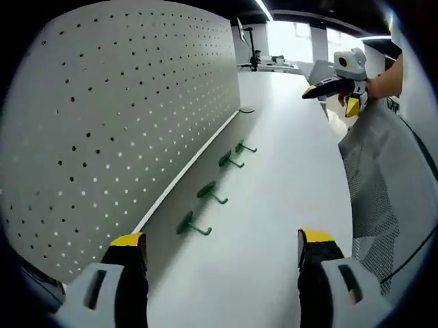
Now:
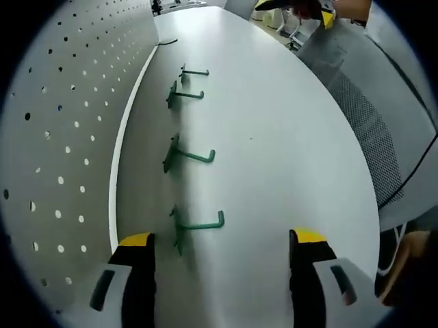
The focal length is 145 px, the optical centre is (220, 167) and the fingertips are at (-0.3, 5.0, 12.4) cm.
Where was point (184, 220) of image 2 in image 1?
[191, 221]
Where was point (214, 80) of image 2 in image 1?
[259, 156]
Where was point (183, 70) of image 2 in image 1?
[239, 143]
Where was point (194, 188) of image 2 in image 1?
[206, 211]
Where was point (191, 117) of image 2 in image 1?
[228, 176]
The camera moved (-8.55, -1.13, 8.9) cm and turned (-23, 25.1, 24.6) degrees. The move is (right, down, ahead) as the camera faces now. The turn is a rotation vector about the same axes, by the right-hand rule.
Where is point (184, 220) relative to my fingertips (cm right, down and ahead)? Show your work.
Same point in image 1: (191, 221)
Lens distortion: too large to triangulate
Depth by eye ≈ 12.3 cm
Right of the camera ≈ -3.3 cm
Down from the camera ≈ 4.9 cm
Offset = (right, down, depth) − fingertips = (-3.3, 4.9, 12.3) − (-0.3, 5.0, 12.4) = (-3.0, -0.1, -0.1) cm
Would closing now pinch that exact spot? maybe
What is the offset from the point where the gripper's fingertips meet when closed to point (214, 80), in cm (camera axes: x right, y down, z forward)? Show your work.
Same point in image 1: (259, 156)
Lens distortion: significant, but it mostly cancels in the depth
Without the rotation = (259, 156) rotated by (23, -25.1, -24.6) degrees = (173, 90)
Disparity in x = 173 − 214 = -41 px
Pixels from centre = 173 − 220 = -47 px
Depth = (focal length × move right − pixels from centre × move ahead) / disparity = (145 × (-8.55) − (-47) × 8.9) / (-41) = (-1239.75 − (-418.3)) / (-41) = -821.45 / (-41) = 20.0 cm
Right of the camera ≈ -1.0 cm
Down from the camera ≈ -13.6 cm
Offset = (right, down, depth) − fingertips = (-1.0, -13.6, 20.0) − (-0.3, 5.0, 12.4) = (-0.7, -18.6, 7.6) cm
Would closing now pinch that exact spot? no
